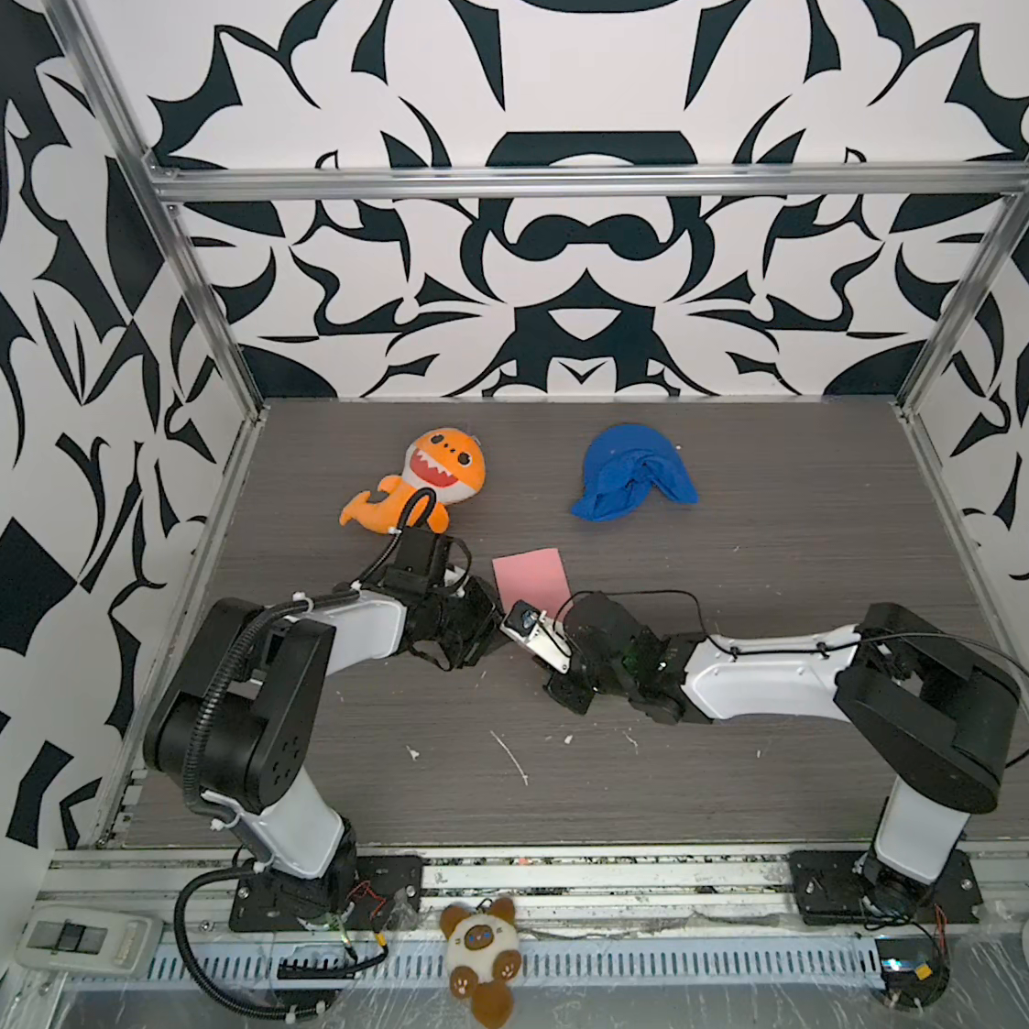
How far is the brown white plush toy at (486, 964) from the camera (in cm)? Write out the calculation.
Edges: (446, 969), (525, 959)
Physical span ≈ 7.8 cm
Apparent span = √((525 − 446)² + (969 − 959)²) = 80 px
Focal length ≈ 690 px
Distance = focal length × physical span ÷ apparent span = 690 × 7.8 ÷ 80 = 67.3 cm
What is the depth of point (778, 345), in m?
1.217
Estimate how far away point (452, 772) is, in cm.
84.3
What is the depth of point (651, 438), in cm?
120.7
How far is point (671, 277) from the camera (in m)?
1.105
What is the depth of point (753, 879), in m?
0.771
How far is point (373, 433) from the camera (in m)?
1.264
